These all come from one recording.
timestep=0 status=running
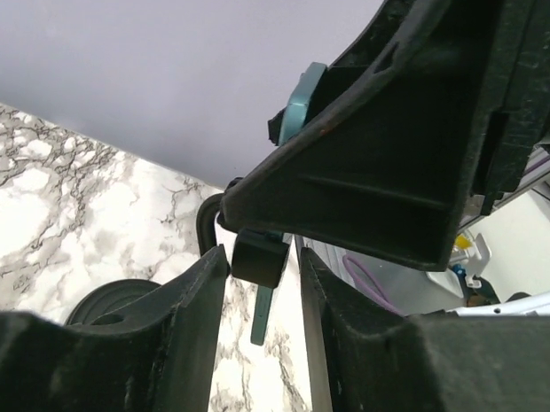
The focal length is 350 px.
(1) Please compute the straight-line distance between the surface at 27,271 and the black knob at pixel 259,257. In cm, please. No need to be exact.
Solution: About 24 cm
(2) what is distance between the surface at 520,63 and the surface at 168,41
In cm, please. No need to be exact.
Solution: About 38 cm
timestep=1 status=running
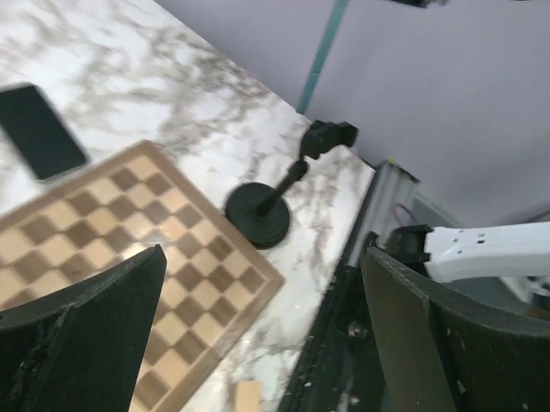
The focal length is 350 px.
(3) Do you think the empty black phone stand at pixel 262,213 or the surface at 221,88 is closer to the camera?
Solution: The empty black phone stand at pixel 262,213
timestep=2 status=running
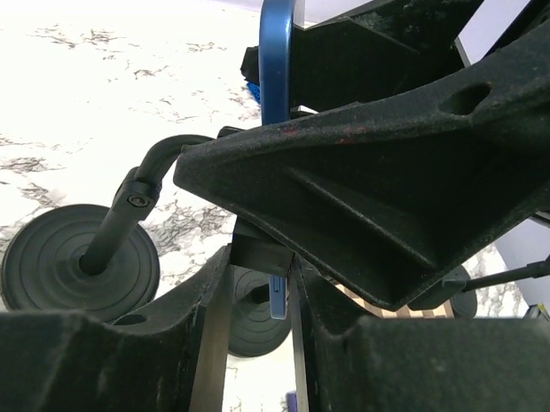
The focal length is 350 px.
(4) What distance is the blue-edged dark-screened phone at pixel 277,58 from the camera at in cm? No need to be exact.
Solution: About 8 cm
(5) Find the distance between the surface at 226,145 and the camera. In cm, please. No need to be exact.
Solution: About 10 cm
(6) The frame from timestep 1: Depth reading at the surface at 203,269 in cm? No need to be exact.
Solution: About 45 cm
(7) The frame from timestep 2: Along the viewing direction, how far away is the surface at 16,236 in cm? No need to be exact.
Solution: About 25 cm
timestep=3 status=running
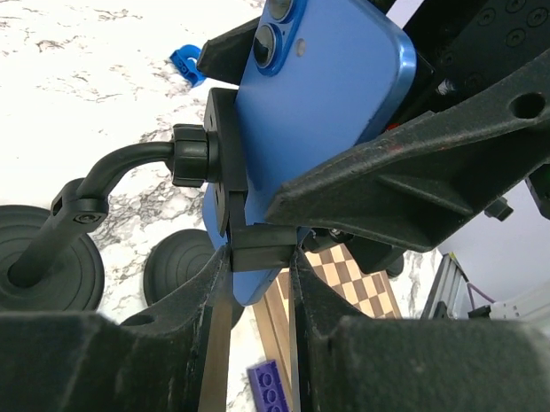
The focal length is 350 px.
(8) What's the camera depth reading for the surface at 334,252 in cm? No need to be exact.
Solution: About 50 cm
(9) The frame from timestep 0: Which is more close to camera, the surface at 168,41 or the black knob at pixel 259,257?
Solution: The black knob at pixel 259,257
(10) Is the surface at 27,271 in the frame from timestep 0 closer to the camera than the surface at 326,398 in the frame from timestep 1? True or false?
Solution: True
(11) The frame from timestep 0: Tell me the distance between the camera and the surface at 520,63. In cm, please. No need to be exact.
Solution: About 7 cm
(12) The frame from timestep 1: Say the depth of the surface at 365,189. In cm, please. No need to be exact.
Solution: About 70 cm
